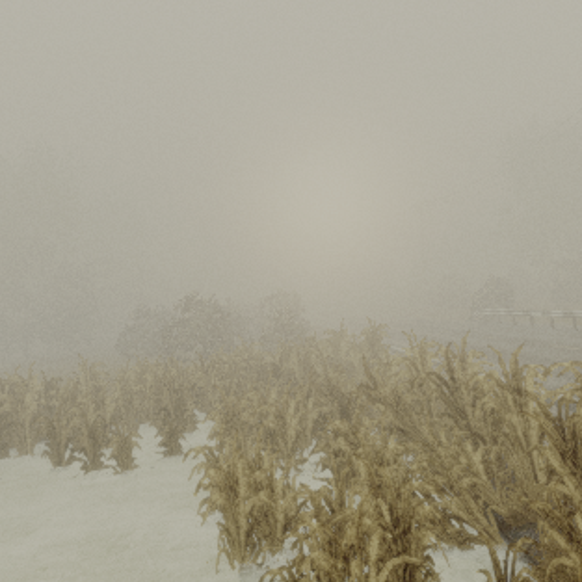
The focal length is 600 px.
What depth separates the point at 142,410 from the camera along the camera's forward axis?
50.5 ft

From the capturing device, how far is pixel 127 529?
33.0 ft

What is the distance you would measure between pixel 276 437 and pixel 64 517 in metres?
4.21

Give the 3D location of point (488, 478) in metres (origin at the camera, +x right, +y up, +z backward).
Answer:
(2.41, -2.32, -7.10)

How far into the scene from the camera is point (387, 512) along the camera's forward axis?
18.0 feet

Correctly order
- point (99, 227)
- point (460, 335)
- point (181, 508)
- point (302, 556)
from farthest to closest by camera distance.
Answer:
point (99, 227) → point (460, 335) → point (181, 508) → point (302, 556)

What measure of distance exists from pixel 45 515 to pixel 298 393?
17.7 feet

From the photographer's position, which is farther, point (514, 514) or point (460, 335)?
point (460, 335)

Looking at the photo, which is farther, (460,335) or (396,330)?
(396,330)

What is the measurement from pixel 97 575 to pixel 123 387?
25.4ft

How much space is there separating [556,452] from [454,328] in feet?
91.5

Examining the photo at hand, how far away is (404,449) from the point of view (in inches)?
284

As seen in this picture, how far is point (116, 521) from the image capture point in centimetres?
1050

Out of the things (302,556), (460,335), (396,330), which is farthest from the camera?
(396,330)

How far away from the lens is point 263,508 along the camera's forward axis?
23.5ft

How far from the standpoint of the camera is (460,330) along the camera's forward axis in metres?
30.4

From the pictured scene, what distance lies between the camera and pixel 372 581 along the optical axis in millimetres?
4722

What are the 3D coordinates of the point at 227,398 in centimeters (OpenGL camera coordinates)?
(-138, -241, -1287)

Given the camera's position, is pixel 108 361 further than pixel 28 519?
Yes

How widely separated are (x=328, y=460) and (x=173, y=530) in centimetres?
300
